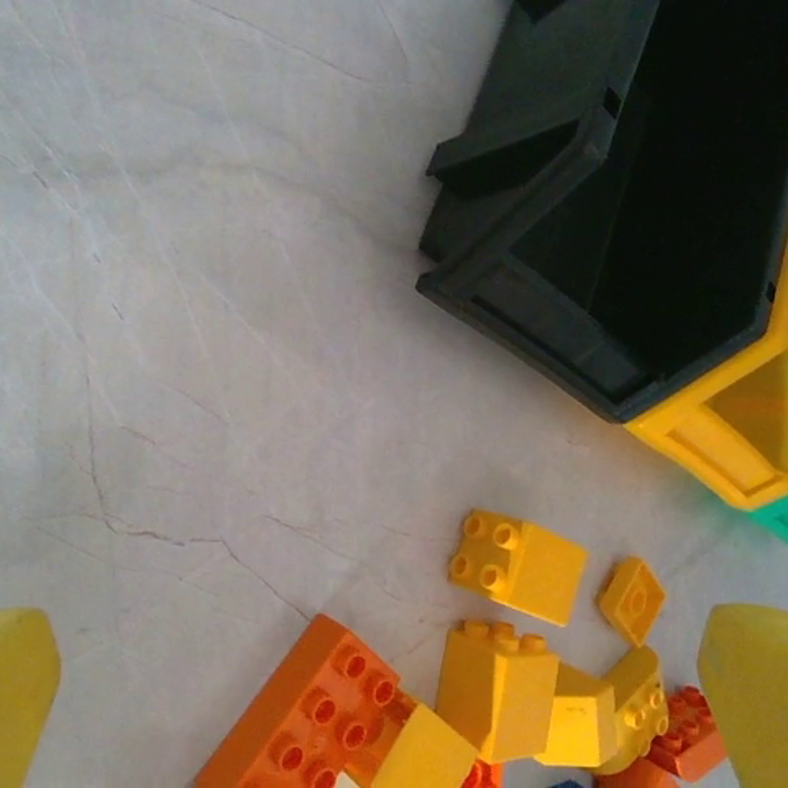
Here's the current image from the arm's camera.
what sideways direction should the black bin near (608,222) move in to be centred in the image horizontally? -> Left.
Considering only straight-line distance, is the yellow bin near (787,411) more than 40 cm from the gripper's fingertips? (yes/no) -> No.
In the camera image, is the yellow bin near (787,411) up or down from the black bin near (608,222)? -> Down.
